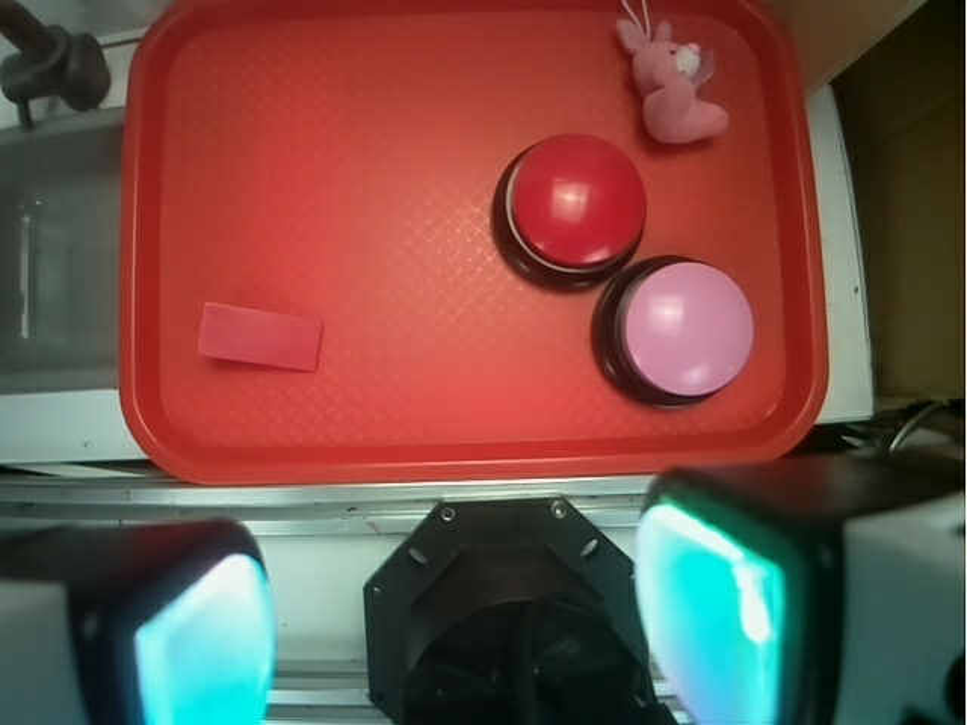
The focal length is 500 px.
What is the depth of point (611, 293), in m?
0.281
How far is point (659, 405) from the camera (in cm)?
28.4
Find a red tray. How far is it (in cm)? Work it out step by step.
Pixel: (454, 447)
Endpoints: (121, 242), (819, 242)
Size in pixels = 819 − 121 = 698 px
Physical size ≈ 41.1 cm
Depth = focal length × physical size ÷ size in pixels = 500 × 41.1 ÷ 698 = 29.4 cm
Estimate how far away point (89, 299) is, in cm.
29.1
